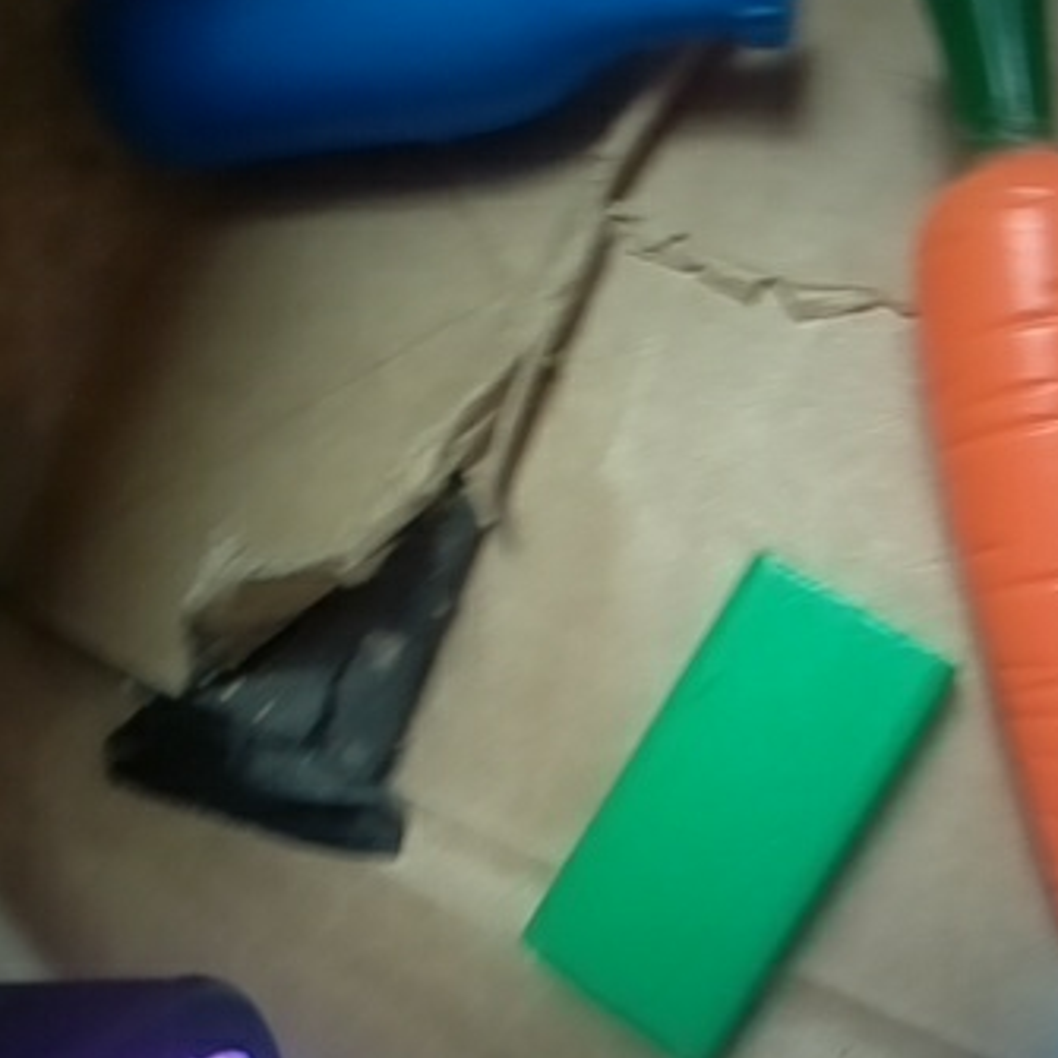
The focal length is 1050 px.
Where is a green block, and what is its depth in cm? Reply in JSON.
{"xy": [740, 806], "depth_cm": 12.9}
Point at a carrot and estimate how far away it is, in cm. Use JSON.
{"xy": [1056, 472], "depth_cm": 11.4}
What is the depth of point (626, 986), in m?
0.130
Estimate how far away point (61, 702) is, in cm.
17.0
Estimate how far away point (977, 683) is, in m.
0.136
